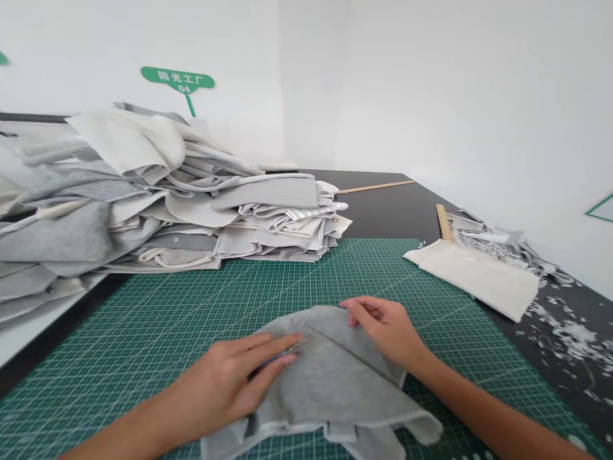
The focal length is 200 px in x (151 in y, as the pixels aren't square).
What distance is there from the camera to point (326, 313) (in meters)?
0.29

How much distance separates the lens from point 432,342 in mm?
269

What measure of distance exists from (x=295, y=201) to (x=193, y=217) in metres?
0.18

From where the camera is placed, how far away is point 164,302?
34.6 centimetres

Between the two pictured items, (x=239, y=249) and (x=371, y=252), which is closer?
(x=239, y=249)

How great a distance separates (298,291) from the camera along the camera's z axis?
1.158 ft

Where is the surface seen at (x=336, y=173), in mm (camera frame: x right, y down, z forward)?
(166, -409, 1061)

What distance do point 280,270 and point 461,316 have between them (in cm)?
33.4

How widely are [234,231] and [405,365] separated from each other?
0.40 meters

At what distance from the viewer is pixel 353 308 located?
265 millimetres

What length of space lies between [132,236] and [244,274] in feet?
0.70

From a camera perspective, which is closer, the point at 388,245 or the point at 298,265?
the point at 298,265

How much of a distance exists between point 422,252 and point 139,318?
53.7cm

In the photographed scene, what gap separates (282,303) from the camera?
33.2cm

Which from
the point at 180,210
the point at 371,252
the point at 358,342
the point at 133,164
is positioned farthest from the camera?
the point at 371,252

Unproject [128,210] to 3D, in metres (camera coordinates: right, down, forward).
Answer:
(-0.288, -0.043, 0.354)

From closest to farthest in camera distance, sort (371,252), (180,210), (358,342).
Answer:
1. (358,342)
2. (180,210)
3. (371,252)

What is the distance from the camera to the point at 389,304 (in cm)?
25.0

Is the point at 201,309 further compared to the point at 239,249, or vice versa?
the point at 239,249

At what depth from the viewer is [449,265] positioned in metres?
0.38

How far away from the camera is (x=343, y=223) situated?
0.46 metres

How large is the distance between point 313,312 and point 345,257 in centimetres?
17.6

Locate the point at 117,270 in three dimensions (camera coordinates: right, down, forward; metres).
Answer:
(-0.340, 0.097, 0.398)
